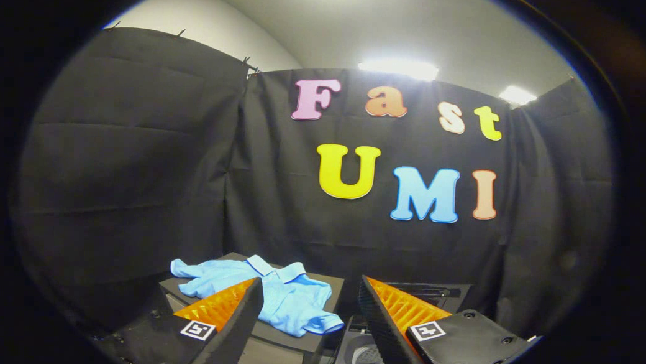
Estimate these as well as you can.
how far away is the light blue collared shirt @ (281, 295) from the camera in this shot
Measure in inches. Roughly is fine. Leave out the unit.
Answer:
13
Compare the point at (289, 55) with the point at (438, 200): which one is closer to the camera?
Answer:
point at (438, 200)
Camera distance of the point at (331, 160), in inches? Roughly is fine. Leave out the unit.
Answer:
41
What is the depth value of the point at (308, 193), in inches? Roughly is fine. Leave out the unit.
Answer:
41
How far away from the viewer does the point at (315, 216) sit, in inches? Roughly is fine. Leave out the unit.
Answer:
40
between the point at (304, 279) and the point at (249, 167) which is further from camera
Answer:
point at (249, 167)
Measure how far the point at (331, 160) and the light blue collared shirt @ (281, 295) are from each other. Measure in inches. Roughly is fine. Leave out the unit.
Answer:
32
